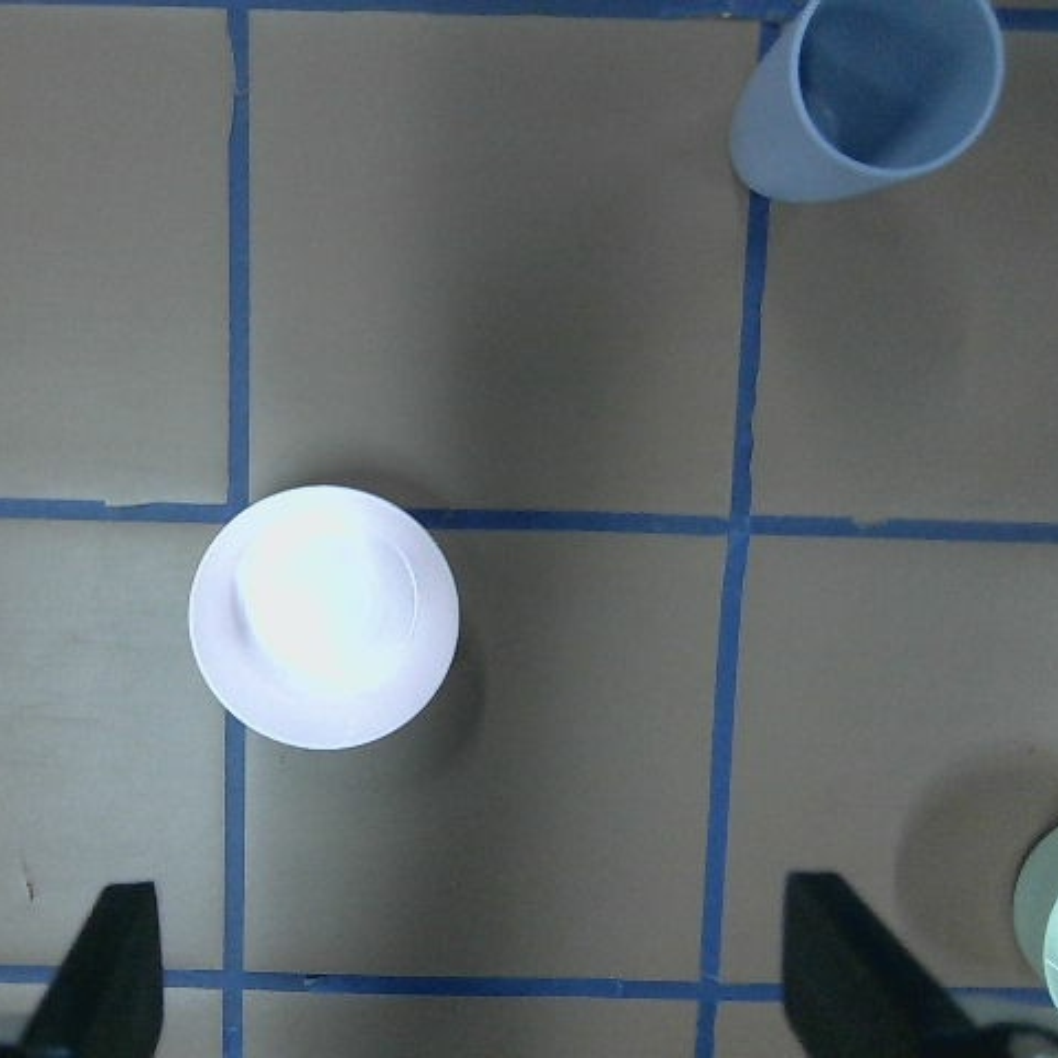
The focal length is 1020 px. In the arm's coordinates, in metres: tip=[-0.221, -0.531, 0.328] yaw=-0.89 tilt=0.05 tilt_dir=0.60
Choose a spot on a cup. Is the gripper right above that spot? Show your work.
Cup: at (871, 93)
Where the gripper would land: (414, 612)
Error right in the image ≈ 0.200 m
Error up in the image ≈ 0.225 m
Image right, in the arm's axes = (cos(yaw), sin(yaw)) = (cos(-0.89), sin(-0.89)) = (0.629, -0.777)
Image up, in the arm's axes = (-sin(yaw), cos(yaw)) = (0.777, 0.629)
Move = error right · image right + error up · image up = 0.200 · (0.629, -0.777) + 0.225 · (0.777, 0.629) = (0.301, -0.014) m
Goal = tip + move = (-0.221, -0.531) + (0.301, -0.014) = (0.080, -0.545) m
Distance to move = √(0.301² + (-0.014)²) = 0.301 m
Lined up (within 0.02 m)? 0.301 ≥ 0.02, so no
